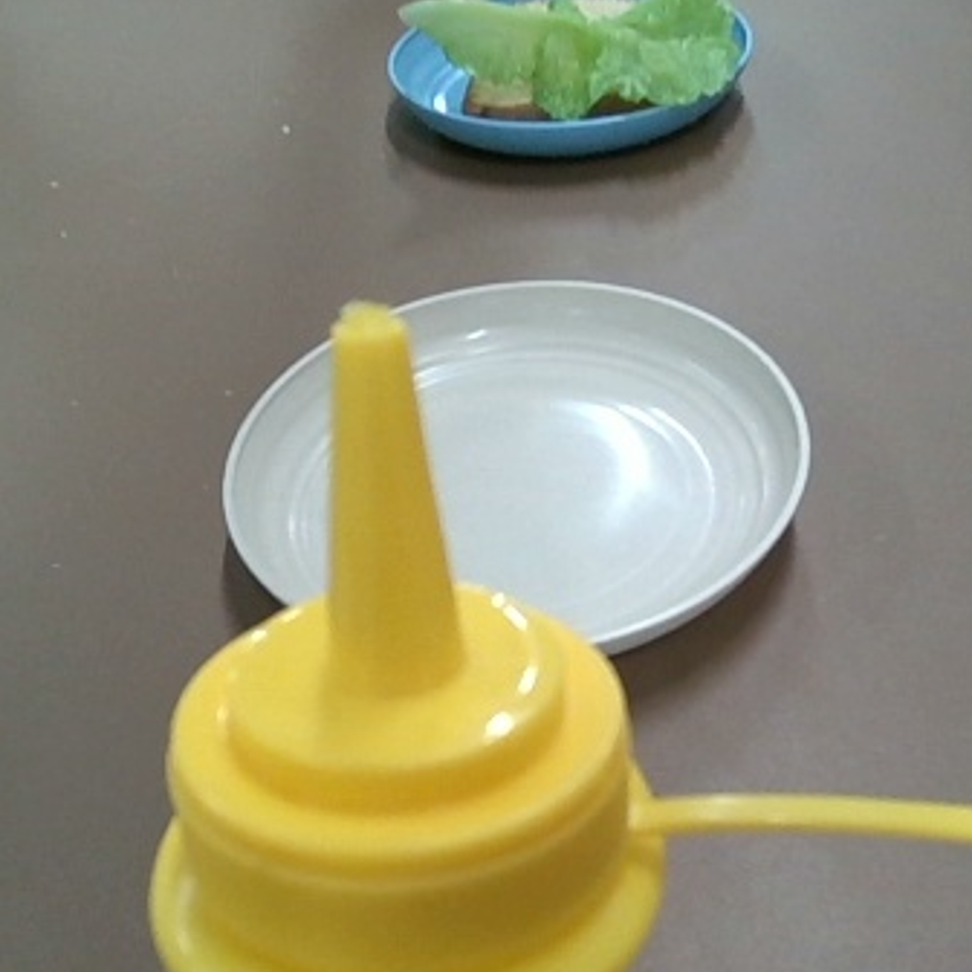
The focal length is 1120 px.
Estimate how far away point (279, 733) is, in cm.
8.0
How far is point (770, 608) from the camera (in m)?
0.359
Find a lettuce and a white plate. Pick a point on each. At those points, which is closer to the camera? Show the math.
Lettuce: at (663, 50), depth ≈ 56.3 cm
White plate: at (620, 444), depth ≈ 40.9 cm
Compare the depths: 40.9 < 56.3
Answer: white plate
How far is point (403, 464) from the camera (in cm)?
7.8
